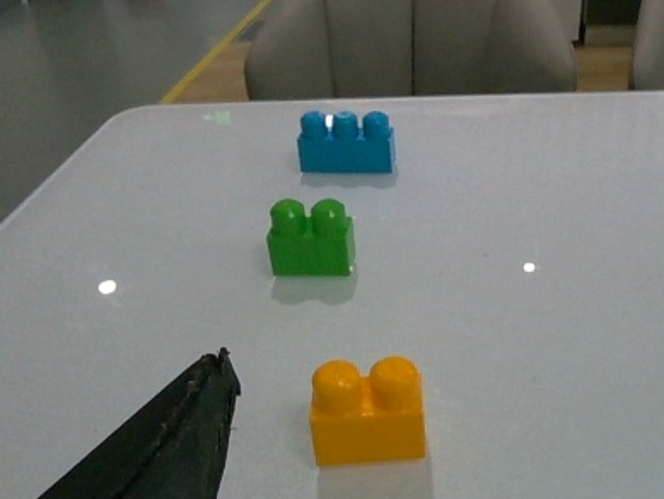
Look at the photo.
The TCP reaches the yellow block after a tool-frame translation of 4.1 centimeters to the left, 21.8 centimeters down and 18.9 centimeters forward.
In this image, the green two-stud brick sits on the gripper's left.
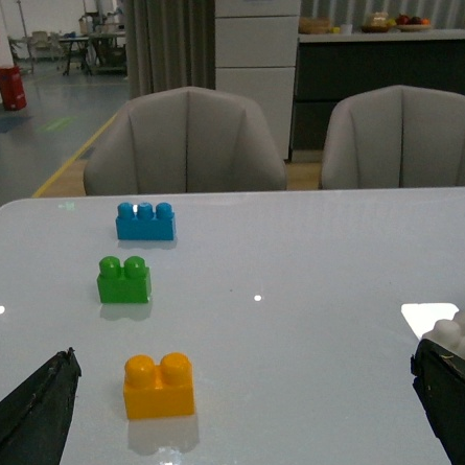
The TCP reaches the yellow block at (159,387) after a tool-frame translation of 4.1 centimeters to the left, 21.8 centimeters down and 18.8 centimeters forward.
